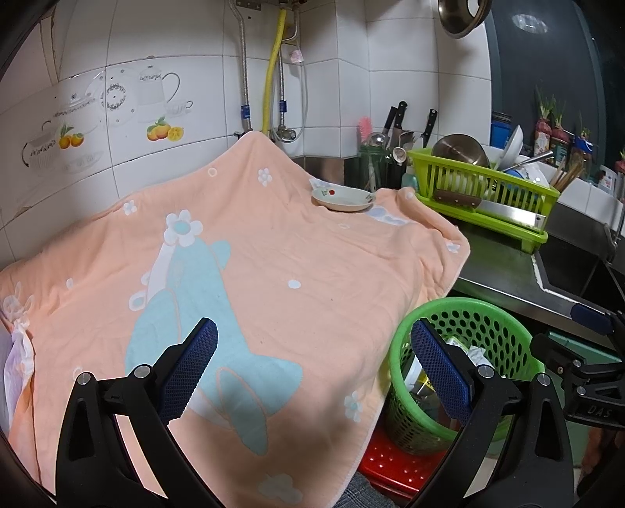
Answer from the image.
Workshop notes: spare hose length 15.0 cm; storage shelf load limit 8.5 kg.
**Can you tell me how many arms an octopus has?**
An octopus has eight arms.

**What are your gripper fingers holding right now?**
Nothing, they're open and empty.

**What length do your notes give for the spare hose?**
15.0 cm

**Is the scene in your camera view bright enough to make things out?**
Yes, the scene is lit well enough to see the objects clearly.

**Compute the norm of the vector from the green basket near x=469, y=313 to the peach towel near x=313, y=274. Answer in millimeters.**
298mm

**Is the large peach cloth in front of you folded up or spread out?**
The peach cloth is spread out.

